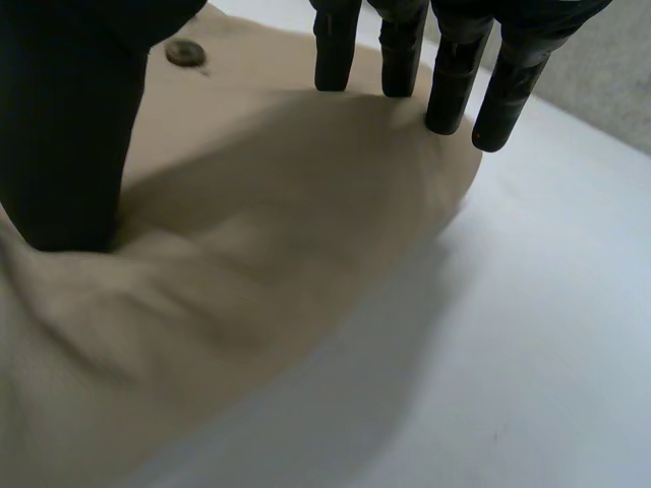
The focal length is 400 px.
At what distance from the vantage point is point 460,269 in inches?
12.45

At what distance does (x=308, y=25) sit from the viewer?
0.531 m

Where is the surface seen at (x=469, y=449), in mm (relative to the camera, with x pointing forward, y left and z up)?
(235, -87, -124)

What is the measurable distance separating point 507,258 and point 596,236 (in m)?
0.110

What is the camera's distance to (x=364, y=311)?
0.276 meters

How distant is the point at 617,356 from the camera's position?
0.295 metres

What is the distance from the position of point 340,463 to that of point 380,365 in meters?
0.063

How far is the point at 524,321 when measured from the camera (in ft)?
0.978

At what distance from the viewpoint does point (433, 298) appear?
0.967ft

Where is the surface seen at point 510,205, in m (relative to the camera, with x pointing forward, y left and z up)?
(0.375, -0.177, 0.033)

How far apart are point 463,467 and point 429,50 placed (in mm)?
545

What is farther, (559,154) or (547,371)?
(559,154)

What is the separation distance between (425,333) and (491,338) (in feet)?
0.166

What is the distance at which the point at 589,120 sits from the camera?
517mm

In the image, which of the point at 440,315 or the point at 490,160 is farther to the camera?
the point at 490,160

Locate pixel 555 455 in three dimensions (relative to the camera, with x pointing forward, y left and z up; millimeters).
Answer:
(243, -143, -132)

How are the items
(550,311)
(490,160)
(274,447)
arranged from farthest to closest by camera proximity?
(490,160)
(550,311)
(274,447)

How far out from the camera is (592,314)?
0.313 meters

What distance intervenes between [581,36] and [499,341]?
0.437 meters

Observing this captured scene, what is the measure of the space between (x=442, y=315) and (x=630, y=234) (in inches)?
9.32

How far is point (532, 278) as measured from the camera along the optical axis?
32.6 centimetres

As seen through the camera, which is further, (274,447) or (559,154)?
(559,154)

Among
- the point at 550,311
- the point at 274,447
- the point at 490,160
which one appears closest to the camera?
the point at 274,447
